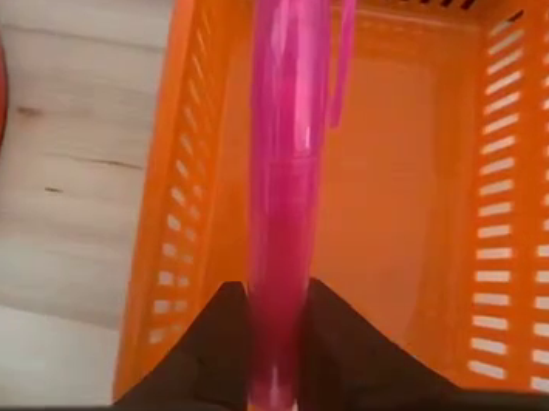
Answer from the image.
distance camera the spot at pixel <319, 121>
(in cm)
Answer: Approximately 8.3cm.
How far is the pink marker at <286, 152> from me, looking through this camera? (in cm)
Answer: Approximately 8.2cm.
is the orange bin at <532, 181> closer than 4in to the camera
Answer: No.
